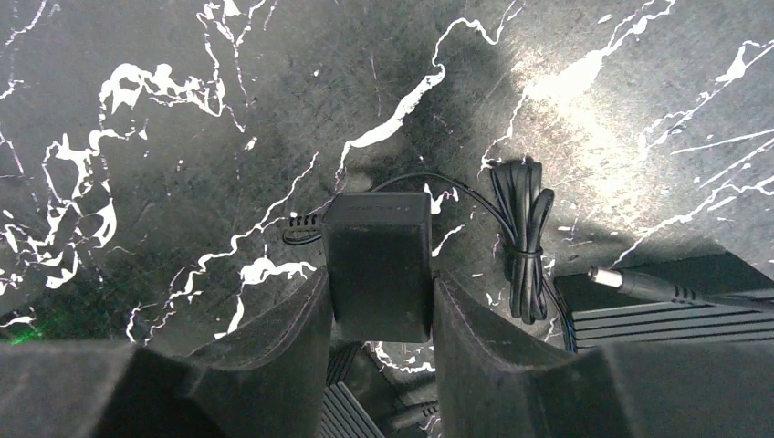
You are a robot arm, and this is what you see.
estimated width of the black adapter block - 3.3 cm
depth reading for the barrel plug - 13.0 cm
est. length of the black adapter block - 5.2 cm
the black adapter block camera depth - 12.2 cm
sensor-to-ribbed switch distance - 13.7 cm
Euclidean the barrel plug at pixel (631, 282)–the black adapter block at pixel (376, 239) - 8.6 cm
